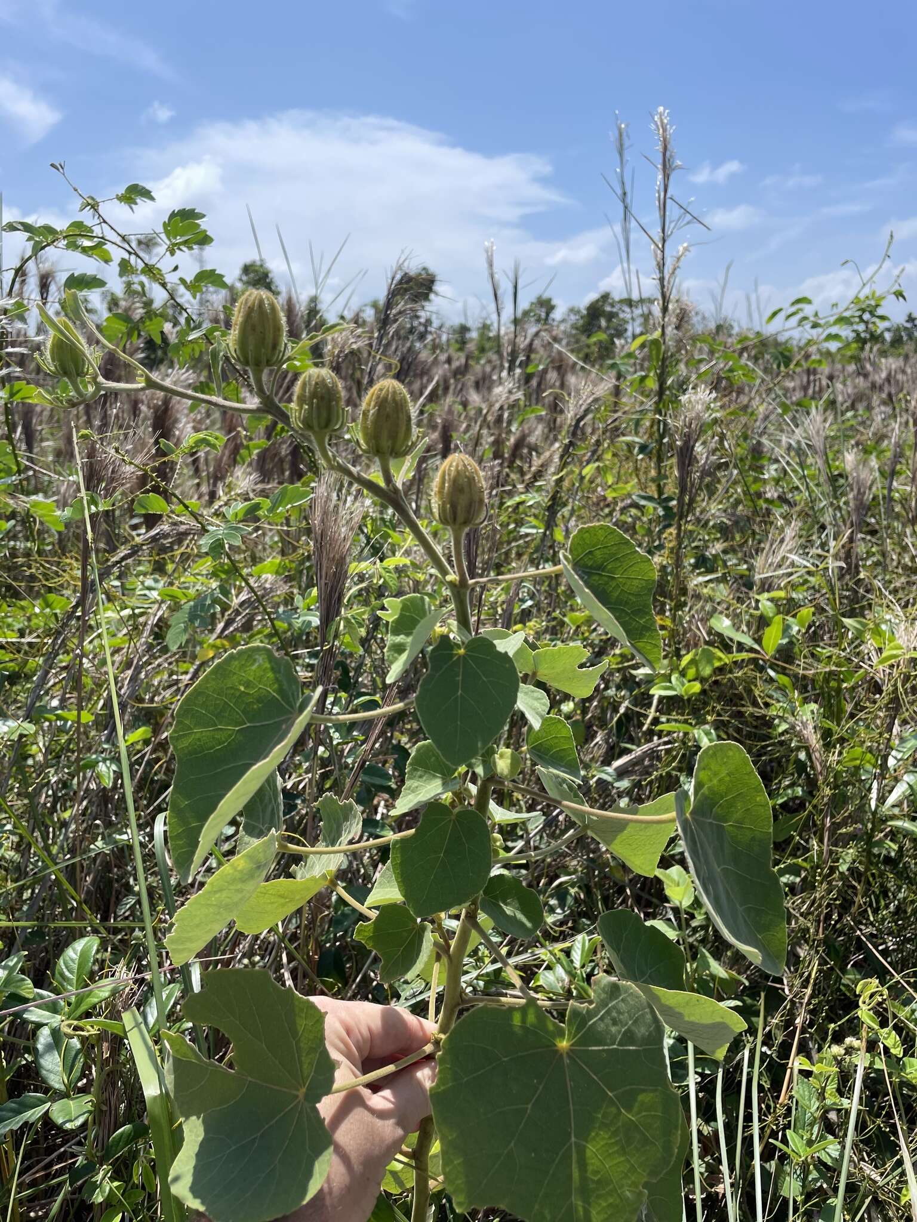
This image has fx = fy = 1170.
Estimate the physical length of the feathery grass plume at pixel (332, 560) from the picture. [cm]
Roughly 14.2 cm
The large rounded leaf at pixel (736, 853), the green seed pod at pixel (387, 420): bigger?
The large rounded leaf
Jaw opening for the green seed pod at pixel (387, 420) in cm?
Roughly 2.4 cm
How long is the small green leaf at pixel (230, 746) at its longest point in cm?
Roughly 11.3 cm
